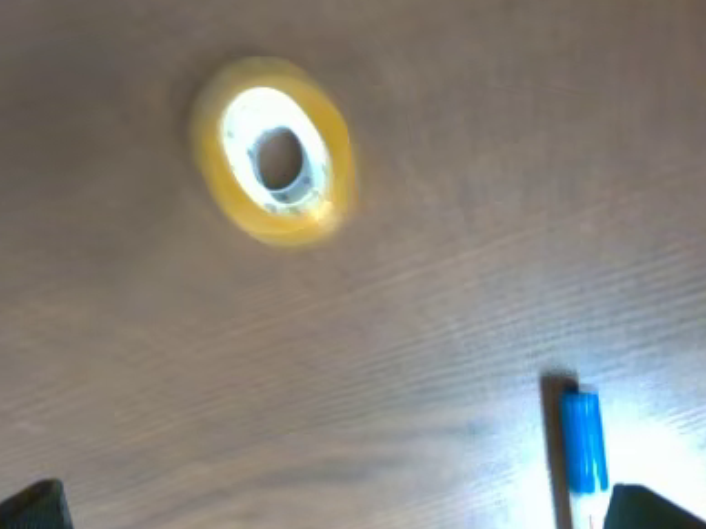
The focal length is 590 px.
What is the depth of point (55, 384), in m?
0.221
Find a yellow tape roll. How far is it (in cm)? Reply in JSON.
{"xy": [261, 102], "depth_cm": 19.8}
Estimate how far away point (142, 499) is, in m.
0.226
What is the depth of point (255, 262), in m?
0.220
